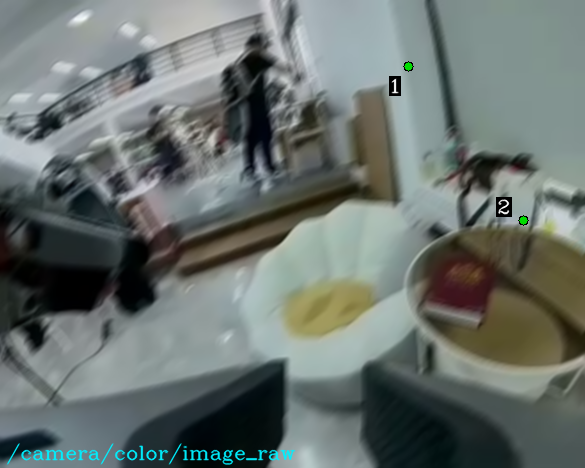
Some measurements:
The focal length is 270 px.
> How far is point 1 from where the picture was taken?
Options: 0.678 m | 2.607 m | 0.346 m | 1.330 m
1.330 m
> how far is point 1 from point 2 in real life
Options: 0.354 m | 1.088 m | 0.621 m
1.088 m
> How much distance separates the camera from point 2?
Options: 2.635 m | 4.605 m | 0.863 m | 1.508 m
0.863 m
